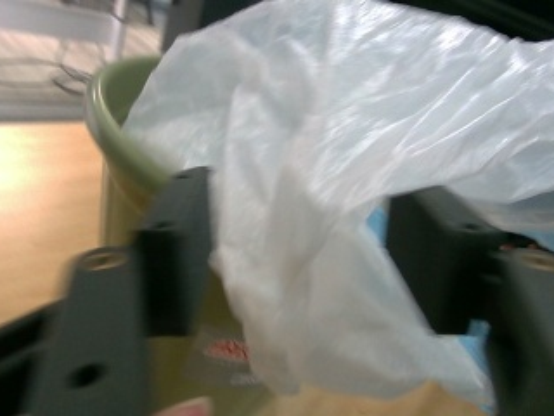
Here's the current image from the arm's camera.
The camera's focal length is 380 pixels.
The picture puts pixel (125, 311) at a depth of 0.060 m.
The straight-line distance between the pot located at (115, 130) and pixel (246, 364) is 0.138 m.
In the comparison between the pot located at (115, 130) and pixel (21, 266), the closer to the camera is the pot located at (115, 130).
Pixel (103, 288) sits 0.066 m from the camera.
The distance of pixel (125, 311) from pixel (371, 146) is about 0.092 m.
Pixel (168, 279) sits 0.078 m from the camera.
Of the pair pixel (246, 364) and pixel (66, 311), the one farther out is pixel (246, 364).
